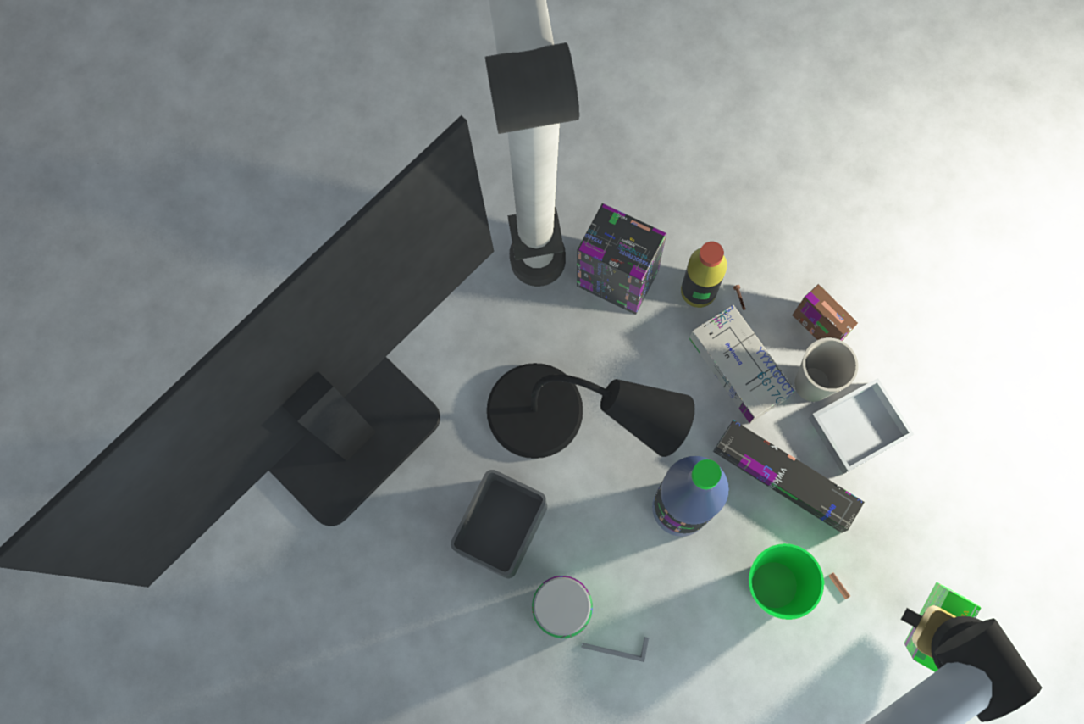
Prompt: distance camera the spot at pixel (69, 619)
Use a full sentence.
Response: From the look of it, the spot at pixel (69, 619) is 1.44 metres from the camera.

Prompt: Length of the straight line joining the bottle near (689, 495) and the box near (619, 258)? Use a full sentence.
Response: The direct distance between the bottle near (689, 495) and the box near (619, 258) works out to 0.33 metres.

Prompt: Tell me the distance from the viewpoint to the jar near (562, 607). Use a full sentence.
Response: The distance from the camera to the jar near (562, 607) is 1.28 metres.

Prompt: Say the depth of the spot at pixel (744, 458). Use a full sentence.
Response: The distance between the lens and the spot at pixel (744, 458) is 1.43 metres.

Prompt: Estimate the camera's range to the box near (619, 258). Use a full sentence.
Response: Along the camera's viewing axis, the box near (619, 258) is 1.38 metres out.

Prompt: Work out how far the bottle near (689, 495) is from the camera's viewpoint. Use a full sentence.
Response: From the viewpoint of this photo, the bottle near (689, 495) is 1.22 metres away.

